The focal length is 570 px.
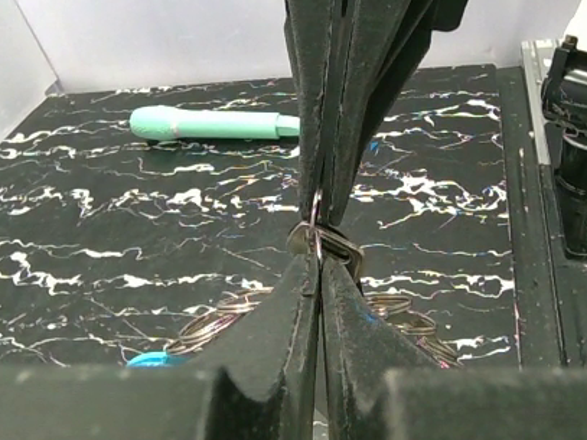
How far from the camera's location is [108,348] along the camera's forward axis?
20.27 inches

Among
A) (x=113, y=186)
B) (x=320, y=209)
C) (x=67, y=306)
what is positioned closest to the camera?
(x=320, y=209)

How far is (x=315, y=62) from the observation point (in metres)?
0.145

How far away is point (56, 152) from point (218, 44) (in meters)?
0.277

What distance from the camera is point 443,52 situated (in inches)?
30.50

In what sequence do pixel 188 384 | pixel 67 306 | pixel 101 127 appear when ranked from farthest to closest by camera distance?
pixel 101 127 > pixel 67 306 > pixel 188 384

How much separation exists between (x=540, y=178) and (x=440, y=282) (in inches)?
6.80

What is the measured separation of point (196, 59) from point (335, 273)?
0.802 metres

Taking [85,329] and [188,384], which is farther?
[85,329]

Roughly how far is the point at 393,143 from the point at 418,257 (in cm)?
18.2

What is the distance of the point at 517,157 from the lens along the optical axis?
1.941 ft

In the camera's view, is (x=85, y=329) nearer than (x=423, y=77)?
Yes

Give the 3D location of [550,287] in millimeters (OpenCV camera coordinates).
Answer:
(217, 57, 466)

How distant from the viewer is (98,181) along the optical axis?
2.354 feet

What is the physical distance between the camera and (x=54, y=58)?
93.9 cm

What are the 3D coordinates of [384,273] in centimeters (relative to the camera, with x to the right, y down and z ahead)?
(8.2, 4.8, 50.8)

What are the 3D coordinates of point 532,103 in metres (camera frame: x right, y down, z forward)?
(0.286, -0.140, 0.653)

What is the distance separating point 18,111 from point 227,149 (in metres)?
0.398

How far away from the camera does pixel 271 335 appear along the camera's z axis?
0.092 meters

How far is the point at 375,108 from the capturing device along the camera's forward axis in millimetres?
175

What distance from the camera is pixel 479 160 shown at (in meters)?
0.594

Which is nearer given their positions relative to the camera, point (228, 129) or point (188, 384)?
point (188, 384)

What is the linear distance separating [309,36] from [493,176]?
0.475 m
